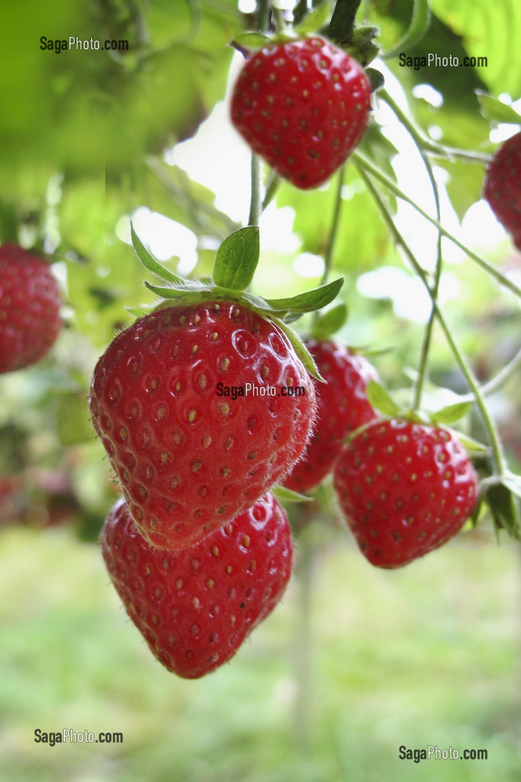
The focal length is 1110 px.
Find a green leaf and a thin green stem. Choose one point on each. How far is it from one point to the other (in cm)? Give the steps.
Green leaf: at (308, 299), depth ≈ 17.1 cm
Thin green stem: at (440, 259), depth ≈ 22.4 cm
Difference in the image plane ≈ 3.1 cm
Depth difference = 22.4 - 17.1 = 5.3 cm
Total distance = sqrt(difference in the image plane^2 + depth difference^2) = sqrt(3.1^2 + 5.3^2) = 6.1 cm
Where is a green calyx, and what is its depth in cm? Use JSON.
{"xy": [235, 286], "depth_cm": 17.8}
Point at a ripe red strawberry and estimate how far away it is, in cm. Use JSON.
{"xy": [196, 424], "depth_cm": 17.2}
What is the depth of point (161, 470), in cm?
17.3
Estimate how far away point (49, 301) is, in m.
0.273
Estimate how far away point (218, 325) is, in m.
0.174
